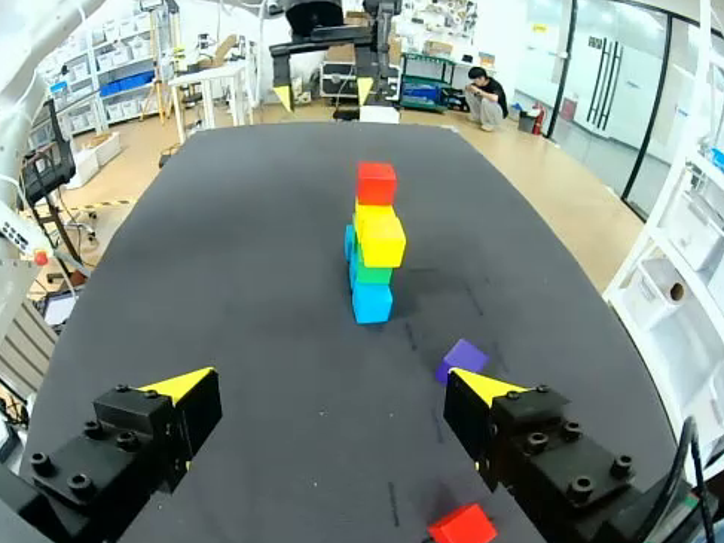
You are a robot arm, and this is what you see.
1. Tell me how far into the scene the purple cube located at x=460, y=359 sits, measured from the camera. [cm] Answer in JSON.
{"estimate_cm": 24}
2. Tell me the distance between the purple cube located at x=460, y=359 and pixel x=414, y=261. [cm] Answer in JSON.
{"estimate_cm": 15}
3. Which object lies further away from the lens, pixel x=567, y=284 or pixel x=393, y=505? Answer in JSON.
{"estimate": "pixel x=567, y=284"}
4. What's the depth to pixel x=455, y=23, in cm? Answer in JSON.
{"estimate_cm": 336}
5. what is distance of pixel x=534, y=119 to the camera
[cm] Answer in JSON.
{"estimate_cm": 373}
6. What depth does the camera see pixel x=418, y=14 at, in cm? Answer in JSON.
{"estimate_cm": 325}
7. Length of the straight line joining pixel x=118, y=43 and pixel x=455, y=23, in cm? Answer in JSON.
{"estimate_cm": 470}
